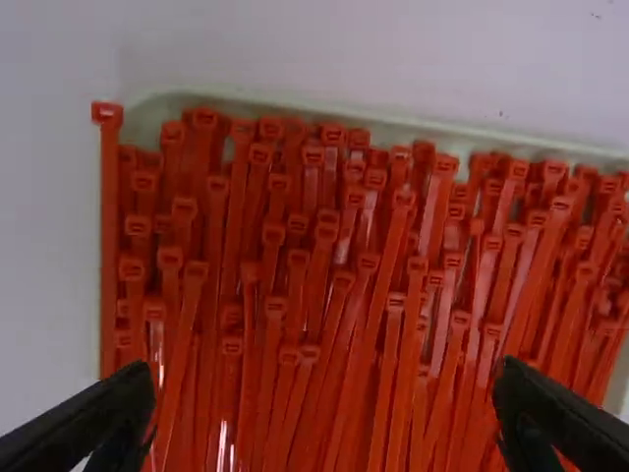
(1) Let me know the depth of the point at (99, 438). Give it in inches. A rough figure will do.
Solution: 3 in
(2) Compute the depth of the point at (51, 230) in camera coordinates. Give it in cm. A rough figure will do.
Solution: 16 cm
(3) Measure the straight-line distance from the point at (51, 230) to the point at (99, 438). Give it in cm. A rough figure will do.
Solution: 12 cm
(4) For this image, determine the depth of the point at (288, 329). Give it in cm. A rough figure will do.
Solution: 17 cm
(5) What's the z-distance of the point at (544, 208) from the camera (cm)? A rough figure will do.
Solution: 17 cm
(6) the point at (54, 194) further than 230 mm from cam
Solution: no
